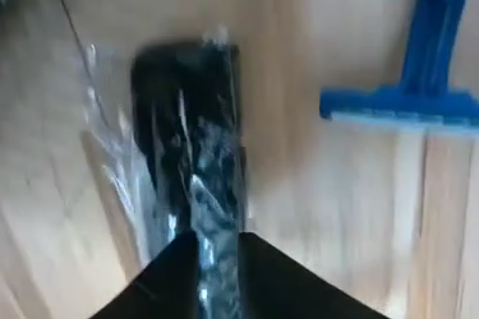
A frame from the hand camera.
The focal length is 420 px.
Q: If this photo were mirrored left to right, would the blue razor at pixel (432, 87) end up on the left half?
A: yes
Q: If the picture were rotated 90 degrees clockwise, would the blue razor at pixel (432, 87) appear below or above the bagged dark strip at pixel (189, 144)?
A: below
Q: Ranked by vertical place in the image, with rank 1 nearest the top edge, which of the bagged dark strip at pixel (189, 144) or the blue razor at pixel (432, 87) has the lower-numbered rank?
A: the blue razor
